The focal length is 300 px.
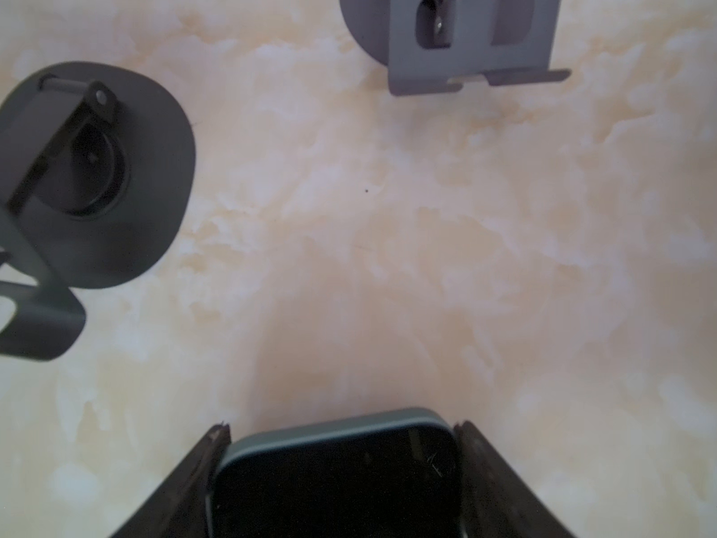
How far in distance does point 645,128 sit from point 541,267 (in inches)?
2.74

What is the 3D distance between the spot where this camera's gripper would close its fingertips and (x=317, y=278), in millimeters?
52

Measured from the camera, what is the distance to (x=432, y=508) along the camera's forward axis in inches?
3.10

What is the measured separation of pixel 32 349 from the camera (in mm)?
78

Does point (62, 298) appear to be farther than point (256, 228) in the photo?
No

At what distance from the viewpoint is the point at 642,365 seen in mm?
122

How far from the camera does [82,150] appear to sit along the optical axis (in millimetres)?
102

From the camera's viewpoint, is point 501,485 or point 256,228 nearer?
point 501,485

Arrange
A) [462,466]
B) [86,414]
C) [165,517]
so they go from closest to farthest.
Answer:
[165,517] < [462,466] < [86,414]

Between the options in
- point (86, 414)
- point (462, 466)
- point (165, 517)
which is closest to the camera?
point (165, 517)

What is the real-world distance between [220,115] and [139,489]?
0.14m

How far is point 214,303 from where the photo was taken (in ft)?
0.36

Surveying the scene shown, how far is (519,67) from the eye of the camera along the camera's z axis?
11.3cm

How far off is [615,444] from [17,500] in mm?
220

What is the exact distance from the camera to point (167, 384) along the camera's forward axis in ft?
0.35

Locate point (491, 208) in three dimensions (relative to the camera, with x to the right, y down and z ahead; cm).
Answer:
(5.2, -2.2, 12.2)

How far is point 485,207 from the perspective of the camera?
0.12m

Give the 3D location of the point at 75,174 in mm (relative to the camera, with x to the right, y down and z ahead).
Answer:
(-103, -32, 102)

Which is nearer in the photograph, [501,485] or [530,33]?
[501,485]

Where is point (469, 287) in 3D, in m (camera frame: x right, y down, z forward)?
(0.042, 0.007, 0.119)

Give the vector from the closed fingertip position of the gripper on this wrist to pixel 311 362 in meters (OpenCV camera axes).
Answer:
(-0.010, -0.018, 0.018)

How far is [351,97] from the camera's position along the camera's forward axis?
122 millimetres

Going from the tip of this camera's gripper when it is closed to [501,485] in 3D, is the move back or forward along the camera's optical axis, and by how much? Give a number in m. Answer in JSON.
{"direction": "back", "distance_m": 0.029}

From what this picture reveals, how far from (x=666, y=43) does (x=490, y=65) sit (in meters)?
0.09

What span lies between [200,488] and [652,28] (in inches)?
8.69

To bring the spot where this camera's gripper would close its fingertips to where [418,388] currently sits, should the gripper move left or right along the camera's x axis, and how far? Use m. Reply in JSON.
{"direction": "right", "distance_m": 0.030}

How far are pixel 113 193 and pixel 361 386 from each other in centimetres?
11.6
